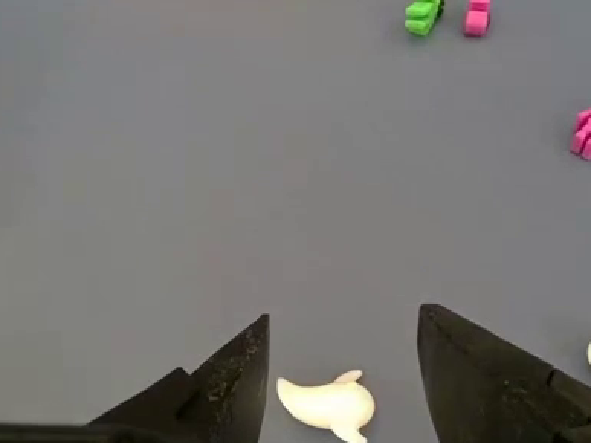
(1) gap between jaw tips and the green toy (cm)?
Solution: 20.8 cm
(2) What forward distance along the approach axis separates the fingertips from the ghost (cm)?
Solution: 2.6 cm
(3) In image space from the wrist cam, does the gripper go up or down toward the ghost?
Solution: down
